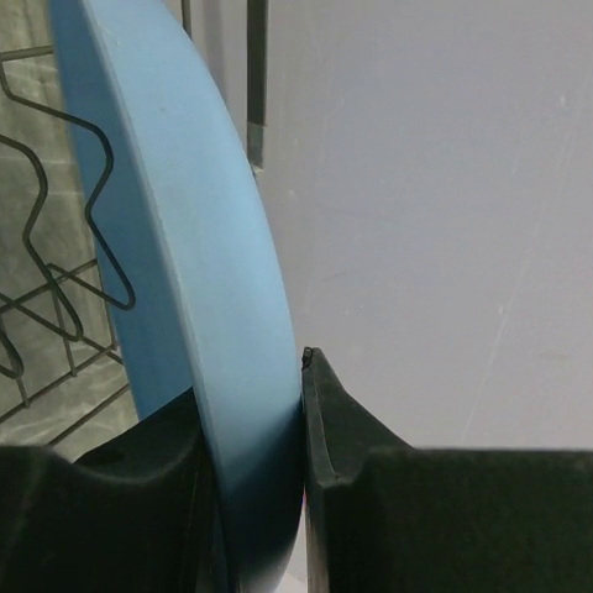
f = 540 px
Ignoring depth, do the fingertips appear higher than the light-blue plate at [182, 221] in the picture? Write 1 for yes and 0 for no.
0
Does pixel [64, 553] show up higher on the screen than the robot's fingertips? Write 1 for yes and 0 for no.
0
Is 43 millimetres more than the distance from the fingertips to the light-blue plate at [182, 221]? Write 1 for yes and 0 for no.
0
